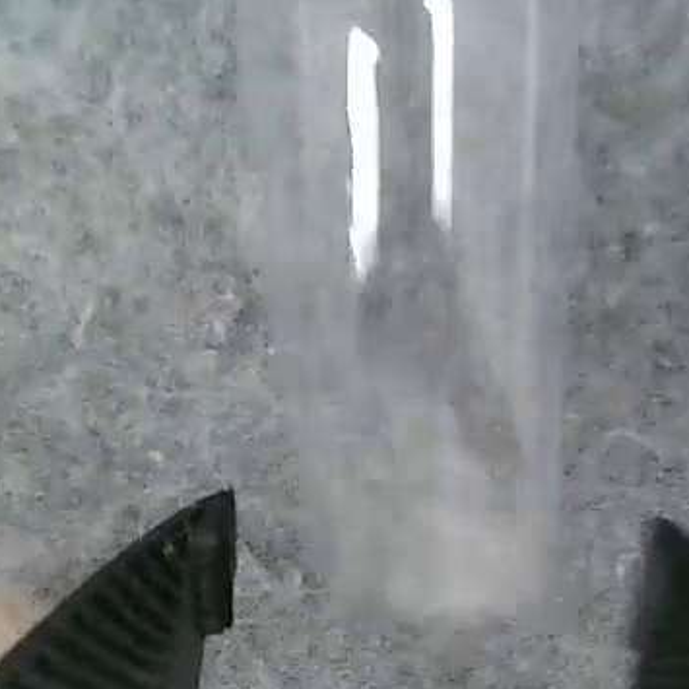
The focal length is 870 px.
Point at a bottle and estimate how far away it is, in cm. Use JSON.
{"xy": [410, 45], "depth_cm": 14.2}
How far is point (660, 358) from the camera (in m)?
0.164
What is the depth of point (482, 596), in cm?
18.5
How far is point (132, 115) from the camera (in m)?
0.146
